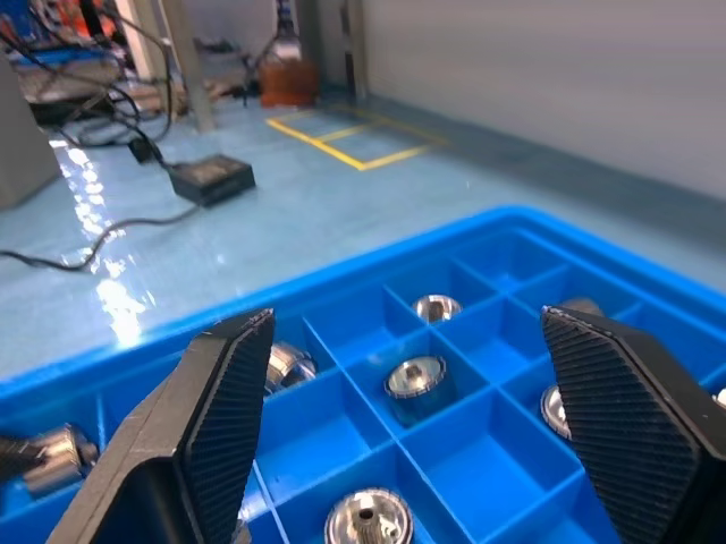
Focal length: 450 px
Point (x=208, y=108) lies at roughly 755 mm from the camera.
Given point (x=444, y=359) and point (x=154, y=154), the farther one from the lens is point (x=154, y=154).
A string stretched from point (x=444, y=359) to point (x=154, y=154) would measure 570 mm.
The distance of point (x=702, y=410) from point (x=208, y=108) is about 808 mm.
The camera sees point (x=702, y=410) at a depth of 63 mm.
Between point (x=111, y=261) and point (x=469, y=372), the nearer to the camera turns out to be point (x=469, y=372).
